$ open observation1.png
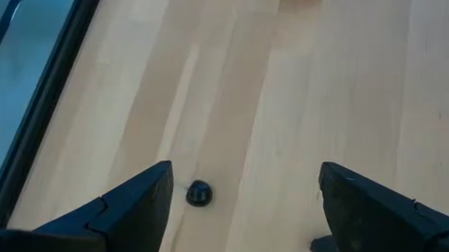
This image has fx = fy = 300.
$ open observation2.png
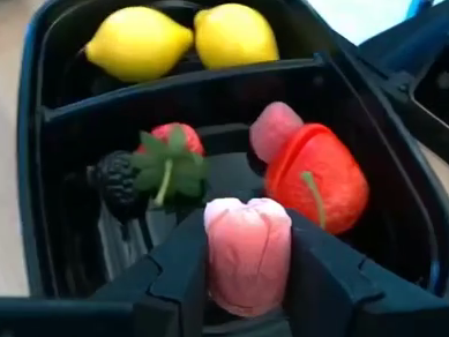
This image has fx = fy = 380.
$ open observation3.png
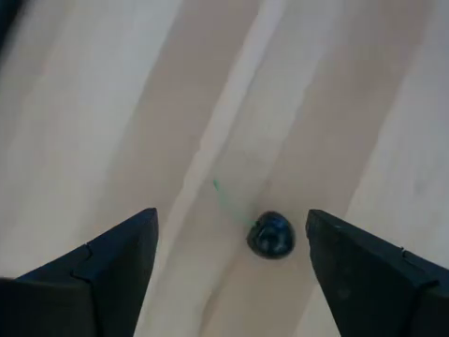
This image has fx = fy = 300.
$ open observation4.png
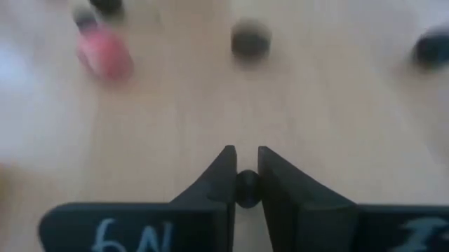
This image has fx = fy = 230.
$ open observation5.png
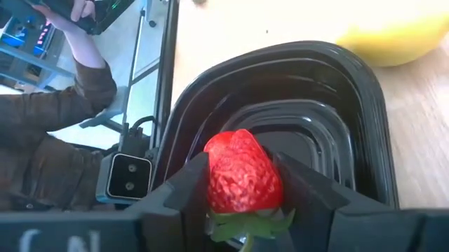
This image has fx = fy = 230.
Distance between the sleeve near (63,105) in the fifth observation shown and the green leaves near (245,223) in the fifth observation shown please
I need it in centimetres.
approx. 62.7 cm
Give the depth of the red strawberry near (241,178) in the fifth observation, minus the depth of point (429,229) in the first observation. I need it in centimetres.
2.6 cm
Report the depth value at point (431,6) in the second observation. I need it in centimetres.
approx. 74.4 cm
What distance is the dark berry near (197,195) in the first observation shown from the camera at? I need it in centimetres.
approx. 28.8 cm
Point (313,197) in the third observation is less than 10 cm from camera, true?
no
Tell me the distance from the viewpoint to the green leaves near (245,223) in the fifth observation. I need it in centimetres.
approx. 9.3 cm
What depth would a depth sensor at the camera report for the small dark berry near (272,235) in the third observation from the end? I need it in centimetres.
approx. 16.7 cm
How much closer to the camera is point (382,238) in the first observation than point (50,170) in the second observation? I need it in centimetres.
9.0 cm
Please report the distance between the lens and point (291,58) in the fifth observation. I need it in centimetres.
approx. 15.1 cm
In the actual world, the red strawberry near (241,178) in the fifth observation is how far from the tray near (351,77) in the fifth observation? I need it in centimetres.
approx. 8.5 cm
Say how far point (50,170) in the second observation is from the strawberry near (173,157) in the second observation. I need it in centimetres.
approx. 5.5 cm
